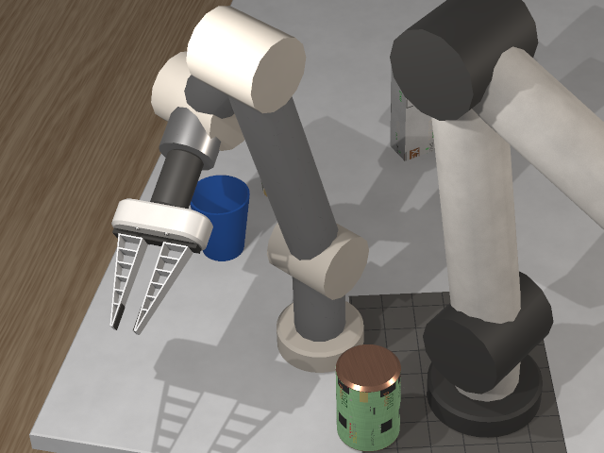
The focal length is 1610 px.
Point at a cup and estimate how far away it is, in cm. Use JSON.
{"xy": [224, 214], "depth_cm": 204.8}
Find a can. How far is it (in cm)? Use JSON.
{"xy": [368, 397], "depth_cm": 179.9}
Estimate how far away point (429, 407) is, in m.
1.914
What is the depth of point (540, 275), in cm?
208.1
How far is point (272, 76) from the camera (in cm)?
159.0
